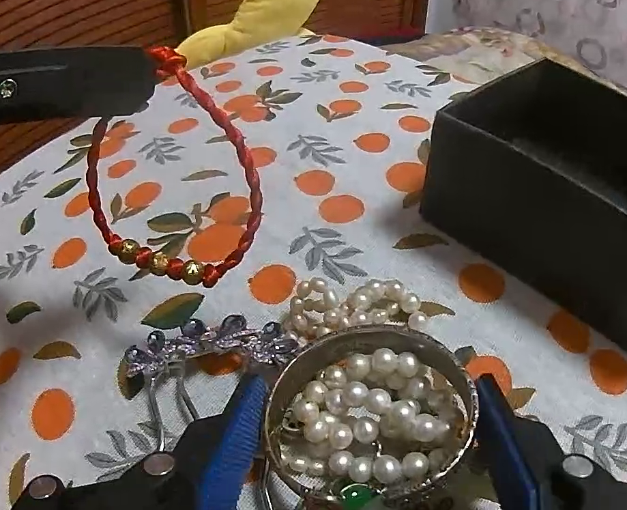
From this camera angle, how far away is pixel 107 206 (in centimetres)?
21.5

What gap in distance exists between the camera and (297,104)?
0.914 feet

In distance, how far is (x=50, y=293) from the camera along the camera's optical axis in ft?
0.57

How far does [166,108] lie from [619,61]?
6.538ft

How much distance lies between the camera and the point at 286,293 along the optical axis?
0.551 feet

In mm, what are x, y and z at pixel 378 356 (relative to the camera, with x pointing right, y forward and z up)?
(19, 122, -30)

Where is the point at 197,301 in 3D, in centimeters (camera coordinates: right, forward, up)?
(-4.8, 16.7, -1.8)

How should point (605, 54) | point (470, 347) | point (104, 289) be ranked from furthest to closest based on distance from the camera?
point (605, 54) → point (104, 289) → point (470, 347)

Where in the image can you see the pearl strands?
(370, 412)

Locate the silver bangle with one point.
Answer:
(458, 375)

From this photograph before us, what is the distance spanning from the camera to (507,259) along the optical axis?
16.6 centimetres

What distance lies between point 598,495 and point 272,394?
9.1cm

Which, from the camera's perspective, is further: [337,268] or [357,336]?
[337,268]

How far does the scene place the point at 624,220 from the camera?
112 mm

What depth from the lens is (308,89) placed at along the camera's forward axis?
29.5 cm

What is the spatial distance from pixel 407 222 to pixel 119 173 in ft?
0.57

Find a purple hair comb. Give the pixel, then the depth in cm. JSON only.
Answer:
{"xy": [213, 347], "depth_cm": 14.4}

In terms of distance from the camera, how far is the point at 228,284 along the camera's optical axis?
17.3 centimetres

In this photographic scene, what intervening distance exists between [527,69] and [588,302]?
0.13m

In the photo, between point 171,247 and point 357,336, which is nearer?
point 357,336
